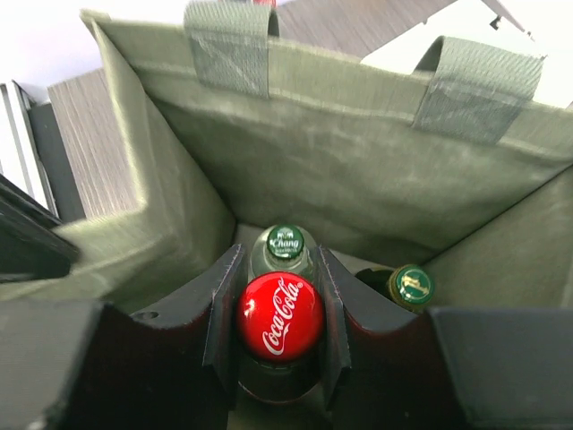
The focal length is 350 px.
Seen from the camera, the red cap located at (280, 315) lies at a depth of 9.8 cm.
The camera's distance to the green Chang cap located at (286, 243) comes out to 24.9 cm.
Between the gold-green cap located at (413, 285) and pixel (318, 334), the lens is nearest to pixel (318, 334).
